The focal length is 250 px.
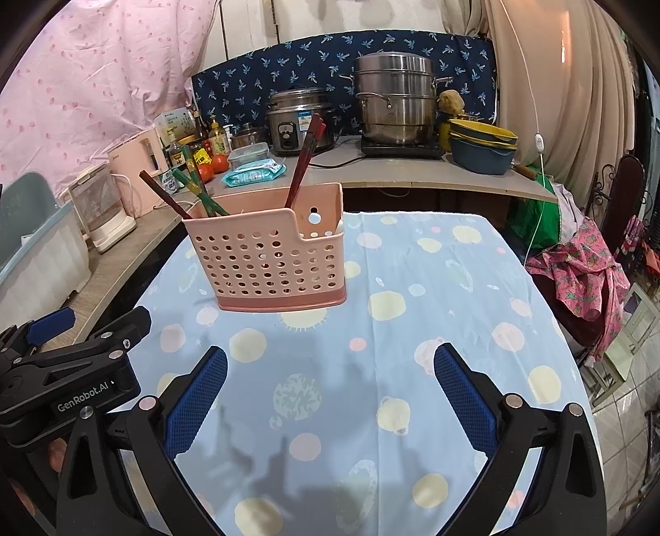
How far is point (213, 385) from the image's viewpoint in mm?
93

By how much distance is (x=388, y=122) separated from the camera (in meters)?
0.691

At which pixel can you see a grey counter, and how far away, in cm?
[413, 169], 67.3 cm

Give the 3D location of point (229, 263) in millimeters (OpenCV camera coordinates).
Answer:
(-123, -16, 290)

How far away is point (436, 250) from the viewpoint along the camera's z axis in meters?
0.408

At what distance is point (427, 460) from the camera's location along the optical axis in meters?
0.178

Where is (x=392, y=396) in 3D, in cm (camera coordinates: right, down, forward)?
(6.1, 12.0, 23.4)

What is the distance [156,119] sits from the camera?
0.791 metres

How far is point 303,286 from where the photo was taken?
0.318 meters

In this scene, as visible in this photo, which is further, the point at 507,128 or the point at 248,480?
the point at 507,128

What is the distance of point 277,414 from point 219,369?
0.162 metres

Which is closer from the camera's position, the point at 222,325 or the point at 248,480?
the point at 248,480

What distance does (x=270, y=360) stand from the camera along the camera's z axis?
27.8 centimetres

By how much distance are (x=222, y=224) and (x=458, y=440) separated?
325 millimetres

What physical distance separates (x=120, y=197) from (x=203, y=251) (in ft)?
1.935

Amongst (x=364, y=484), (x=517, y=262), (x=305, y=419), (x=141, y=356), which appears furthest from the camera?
(x=517, y=262)

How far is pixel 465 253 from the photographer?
399 millimetres

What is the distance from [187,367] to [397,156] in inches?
31.99
